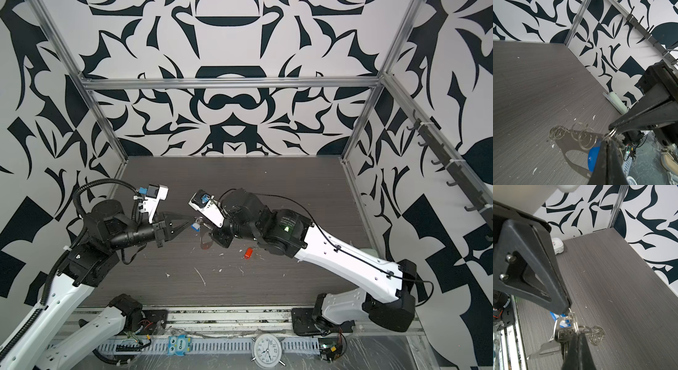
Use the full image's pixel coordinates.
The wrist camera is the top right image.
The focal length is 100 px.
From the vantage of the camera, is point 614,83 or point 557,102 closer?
point 557,102

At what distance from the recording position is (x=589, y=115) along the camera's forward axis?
561mm

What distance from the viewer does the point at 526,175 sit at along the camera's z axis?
331 millimetres

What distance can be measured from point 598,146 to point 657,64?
120 mm

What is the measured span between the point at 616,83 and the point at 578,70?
306mm

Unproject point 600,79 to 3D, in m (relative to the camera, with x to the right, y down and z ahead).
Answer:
(0.132, -0.104, 0.874)

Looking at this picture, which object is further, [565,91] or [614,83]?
[614,83]

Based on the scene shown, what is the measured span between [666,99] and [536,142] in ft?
1.32

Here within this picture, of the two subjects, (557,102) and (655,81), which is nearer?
(655,81)

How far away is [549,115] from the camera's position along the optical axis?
462 millimetres

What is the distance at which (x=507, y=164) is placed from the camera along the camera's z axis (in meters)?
0.33

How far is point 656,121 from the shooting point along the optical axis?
98 millimetres

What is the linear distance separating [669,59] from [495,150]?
2.714 ft

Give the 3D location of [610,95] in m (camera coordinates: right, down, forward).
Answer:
(0.182, 0.017, 0.713)

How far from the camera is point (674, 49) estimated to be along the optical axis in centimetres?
51.2

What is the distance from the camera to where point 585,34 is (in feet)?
2.69

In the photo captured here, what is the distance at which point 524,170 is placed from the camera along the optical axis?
33.5 cm
